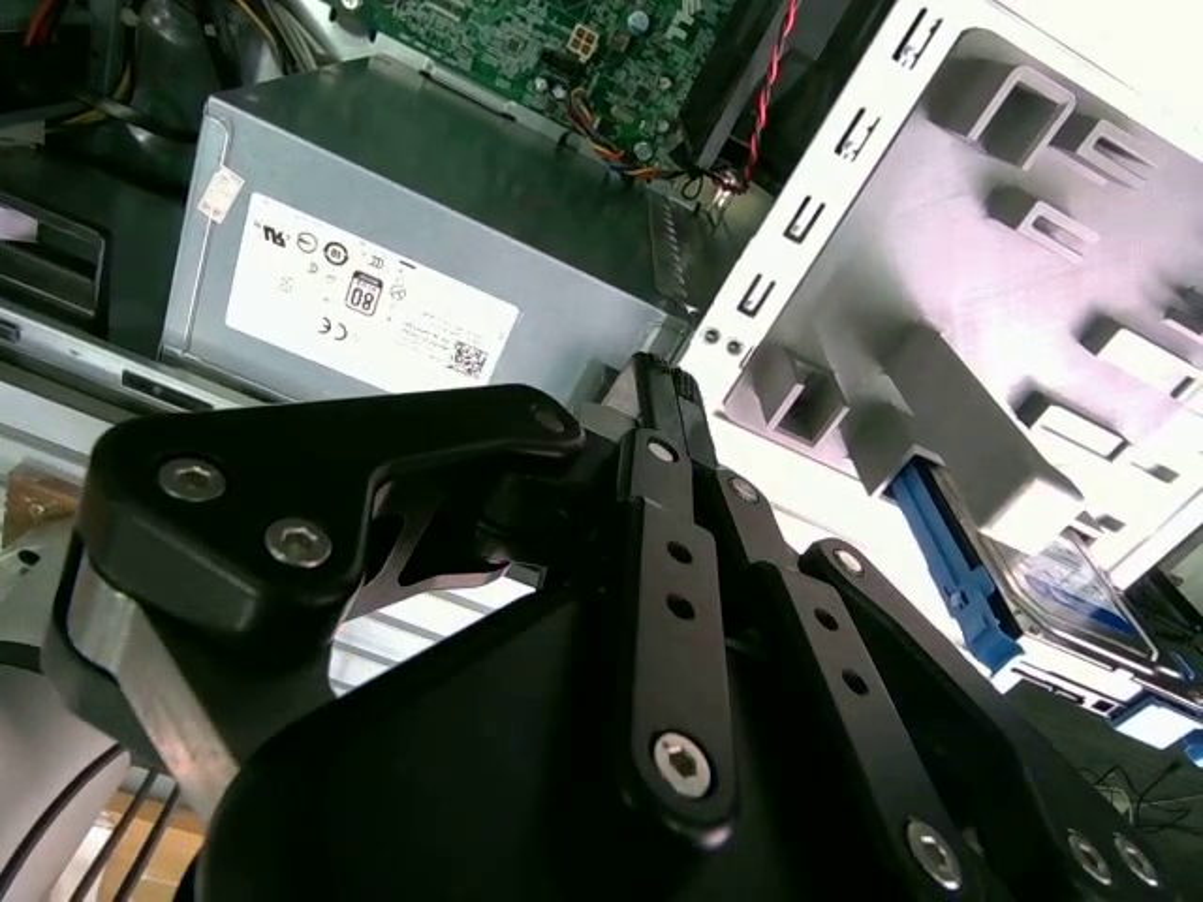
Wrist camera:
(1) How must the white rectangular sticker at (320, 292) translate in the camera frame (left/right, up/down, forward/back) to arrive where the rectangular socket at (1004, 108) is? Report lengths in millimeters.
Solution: 245mm right, 95mm up, 90mm forward
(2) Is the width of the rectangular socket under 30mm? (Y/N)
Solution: N
